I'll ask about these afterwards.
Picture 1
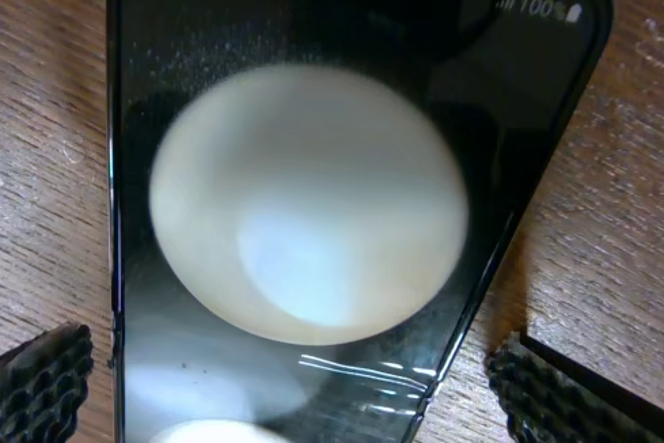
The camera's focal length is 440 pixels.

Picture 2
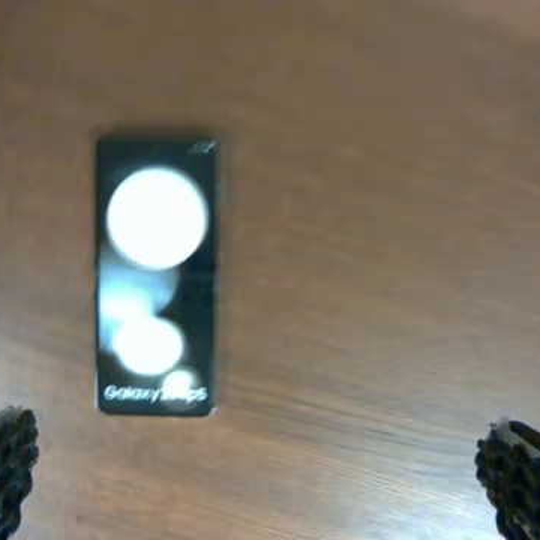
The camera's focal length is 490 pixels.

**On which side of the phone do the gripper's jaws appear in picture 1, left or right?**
left

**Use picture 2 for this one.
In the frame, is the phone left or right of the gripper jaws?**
left

